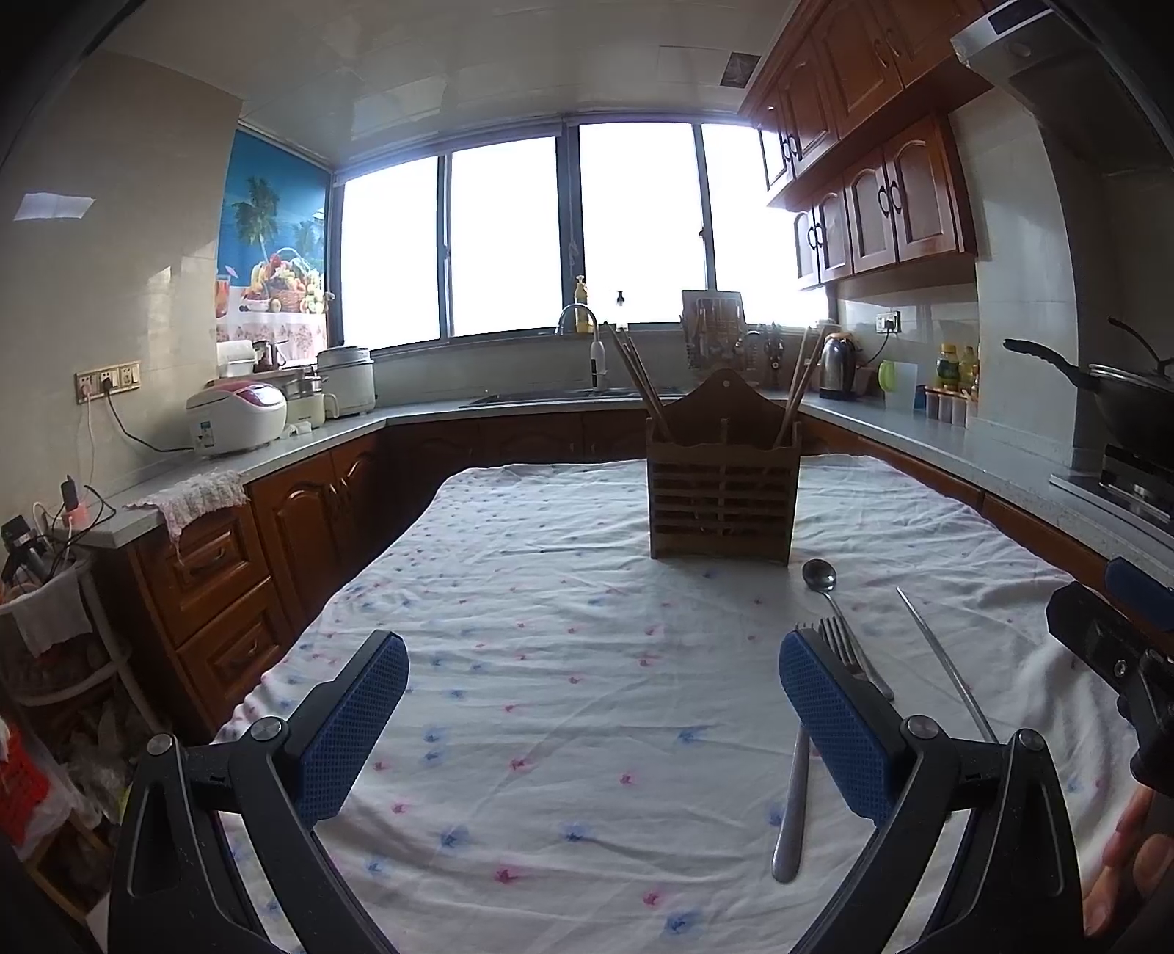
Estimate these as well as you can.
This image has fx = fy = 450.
Camera-wise, the kettle at column 837, row 362 or the slatted wooden utensil holder at column 723, row 488, which is closer? Format: JSON Answer: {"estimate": "slatted wooden utensil holder"}
Could you tell me the width of the slatted wooden utensil holder at column 723, row 488, in millimeters? Format: JSON Answer: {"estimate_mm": 144}
Let me know the depth of the spoon at column 817, row 571. [millimeters] Format: JSON Answer: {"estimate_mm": 374}
